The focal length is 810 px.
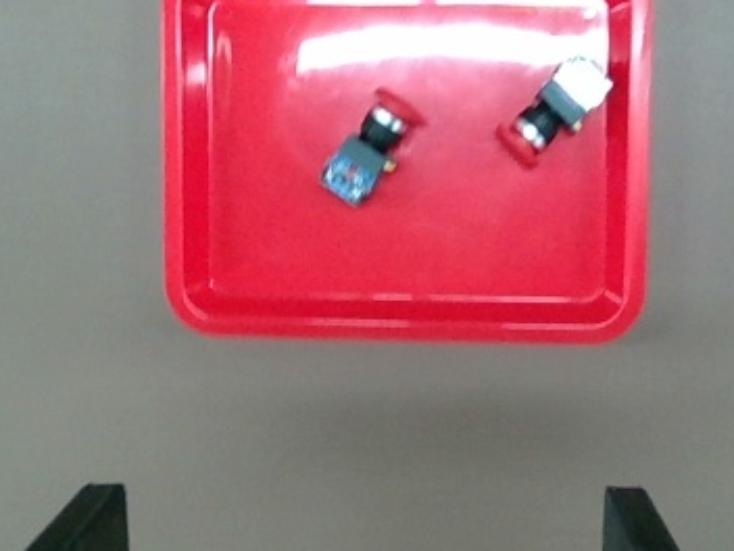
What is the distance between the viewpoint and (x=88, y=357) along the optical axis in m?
0.629

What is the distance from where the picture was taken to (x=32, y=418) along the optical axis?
643 millimetres

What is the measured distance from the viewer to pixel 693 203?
0.554 metres

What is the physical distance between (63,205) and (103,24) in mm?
137

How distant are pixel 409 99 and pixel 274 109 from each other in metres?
0.098

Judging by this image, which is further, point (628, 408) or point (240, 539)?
point (240, 539)

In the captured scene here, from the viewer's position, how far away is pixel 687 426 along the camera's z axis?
578mm

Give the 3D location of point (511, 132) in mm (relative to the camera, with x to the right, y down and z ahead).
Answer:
(99, -98, 541)

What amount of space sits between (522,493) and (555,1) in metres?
0.355

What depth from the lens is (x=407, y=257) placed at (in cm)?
58.5

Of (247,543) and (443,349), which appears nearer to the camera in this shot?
(443,349)

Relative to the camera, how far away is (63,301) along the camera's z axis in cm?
62.5

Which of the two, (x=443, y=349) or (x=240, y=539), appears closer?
(x=443, y=349)

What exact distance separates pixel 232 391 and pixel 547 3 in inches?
14.30

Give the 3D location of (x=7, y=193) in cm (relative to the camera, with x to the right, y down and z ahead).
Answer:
(-26.8, -6.3, 61.8)

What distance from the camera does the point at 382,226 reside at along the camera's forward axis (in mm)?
584

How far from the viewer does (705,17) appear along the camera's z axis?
533mm

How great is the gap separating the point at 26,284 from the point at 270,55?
25.4 centimetres

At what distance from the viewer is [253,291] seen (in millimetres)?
603

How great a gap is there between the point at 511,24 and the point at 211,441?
0.377m

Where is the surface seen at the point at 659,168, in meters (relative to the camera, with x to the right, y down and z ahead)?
(0.207, -0.076, 0.553)
